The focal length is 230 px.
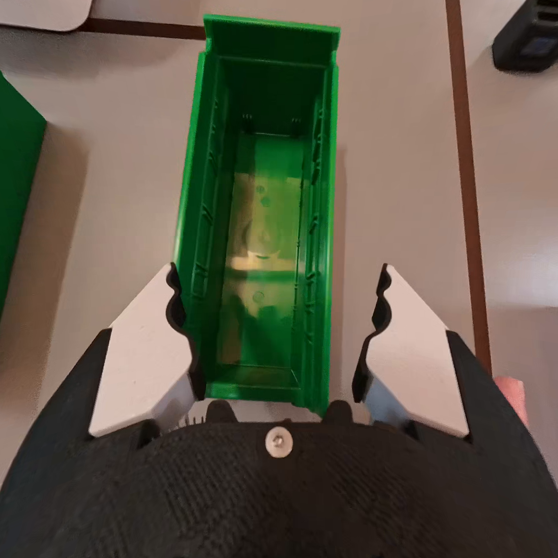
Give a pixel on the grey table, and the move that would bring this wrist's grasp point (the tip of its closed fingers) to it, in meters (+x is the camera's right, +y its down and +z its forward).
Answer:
(392, 181), offset (0.135, -0.101, 0.125)

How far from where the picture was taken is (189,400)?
0.232 feet

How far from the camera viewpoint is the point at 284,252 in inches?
10.18

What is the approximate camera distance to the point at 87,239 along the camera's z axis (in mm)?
253

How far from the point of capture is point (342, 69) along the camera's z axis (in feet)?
0.969

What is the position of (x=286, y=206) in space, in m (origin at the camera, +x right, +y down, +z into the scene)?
(0.009, -0.082, 0.266)

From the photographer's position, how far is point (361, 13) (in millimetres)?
308

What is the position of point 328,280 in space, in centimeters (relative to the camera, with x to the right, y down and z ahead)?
(3.2, 0.1, 15.2)

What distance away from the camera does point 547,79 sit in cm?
31.0

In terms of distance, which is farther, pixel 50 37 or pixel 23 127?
pixel 50 37

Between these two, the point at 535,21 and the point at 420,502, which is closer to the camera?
the point at 420,502

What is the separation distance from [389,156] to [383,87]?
0.094 m

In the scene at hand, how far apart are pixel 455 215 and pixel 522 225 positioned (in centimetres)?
8.4

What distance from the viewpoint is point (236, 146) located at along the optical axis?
0.889 feet

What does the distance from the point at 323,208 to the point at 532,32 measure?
1.175 ft

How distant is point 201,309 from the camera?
0.191 meters

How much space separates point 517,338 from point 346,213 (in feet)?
0.770

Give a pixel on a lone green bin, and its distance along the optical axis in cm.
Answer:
[259,211], 26.4 cm

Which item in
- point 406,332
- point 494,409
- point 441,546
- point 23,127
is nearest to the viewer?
point 441,546
